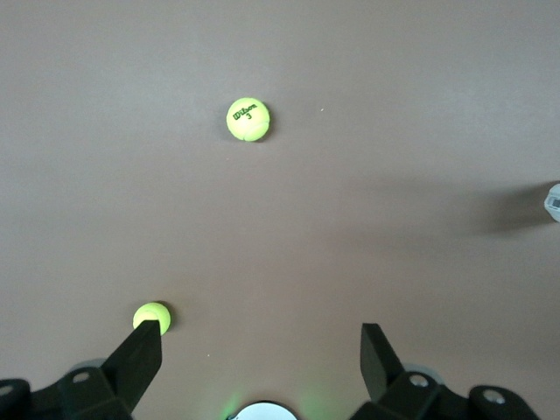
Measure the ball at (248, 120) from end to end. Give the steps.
Physical size ≈ 6.7 cm
Opposite edges: (248, 98), (248, 141)
Apparent size = 141 - 98 = 43 px
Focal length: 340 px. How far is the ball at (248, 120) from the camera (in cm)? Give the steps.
Depth = focal length · physical size / apparent size = 340 · 6.7 / 43 = 53.0 cm
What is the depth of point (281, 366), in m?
0.693
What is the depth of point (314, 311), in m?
0.660
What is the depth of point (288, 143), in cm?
59.1
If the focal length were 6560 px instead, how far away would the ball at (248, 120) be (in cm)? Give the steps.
Depth = focal length · physical size / apparent size = 6560 · 6.7 / 43 = 1022.1 cm
